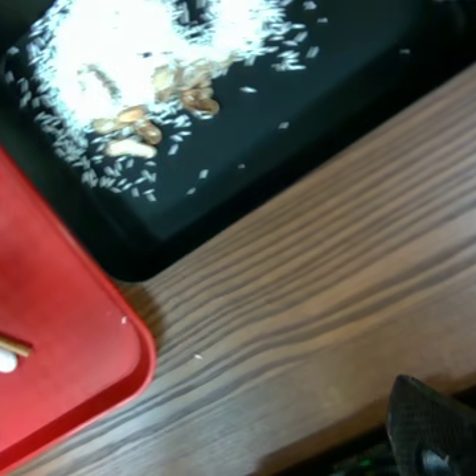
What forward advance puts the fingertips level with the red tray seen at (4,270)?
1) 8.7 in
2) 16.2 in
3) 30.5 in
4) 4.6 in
1) 8.7 in
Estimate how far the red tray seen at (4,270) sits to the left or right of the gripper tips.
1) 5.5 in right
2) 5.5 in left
2) 5.5 in left
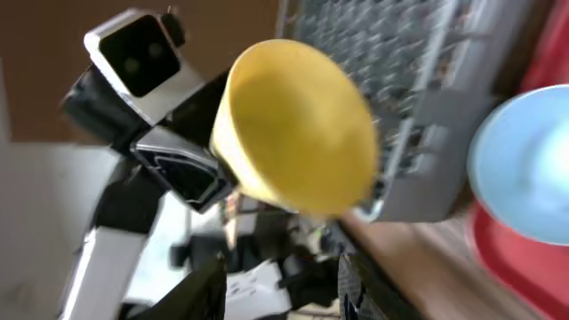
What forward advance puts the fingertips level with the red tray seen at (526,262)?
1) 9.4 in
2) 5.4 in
2) 5.4 in
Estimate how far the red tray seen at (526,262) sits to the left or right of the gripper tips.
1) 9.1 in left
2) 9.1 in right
2) 9.1 in right
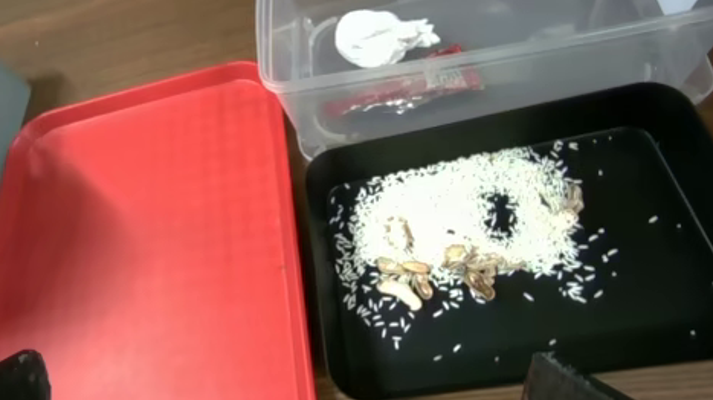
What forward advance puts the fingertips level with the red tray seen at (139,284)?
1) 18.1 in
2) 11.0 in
2) 11.0 in
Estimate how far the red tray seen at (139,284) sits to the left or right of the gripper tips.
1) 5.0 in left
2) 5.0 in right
1) 5.0 in left
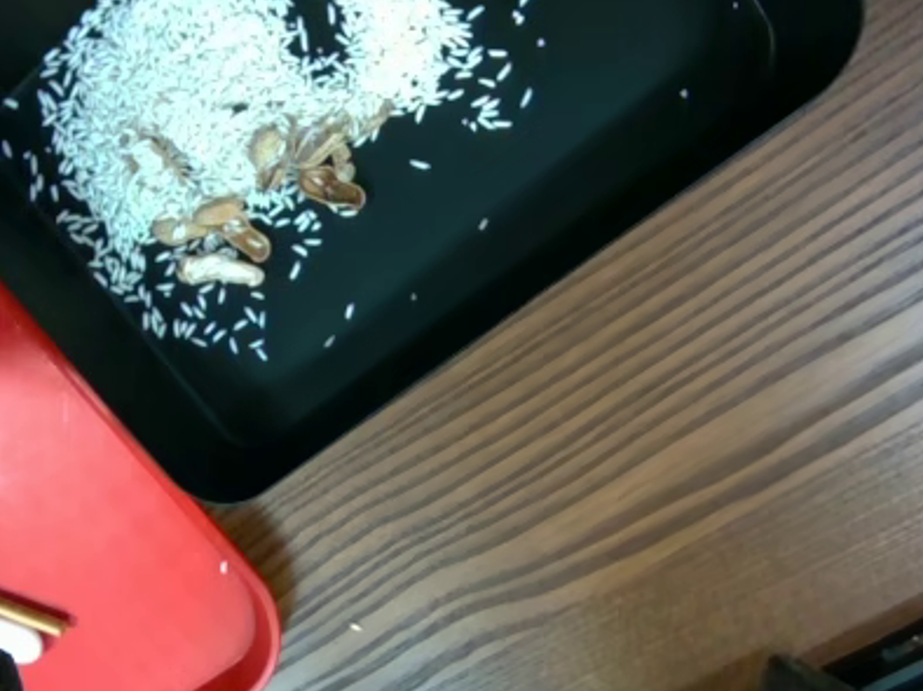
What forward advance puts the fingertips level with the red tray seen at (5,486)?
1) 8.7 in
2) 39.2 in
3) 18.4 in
1) 8.7 in
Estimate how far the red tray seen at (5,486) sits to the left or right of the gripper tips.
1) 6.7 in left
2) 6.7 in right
1) 6.7 in left
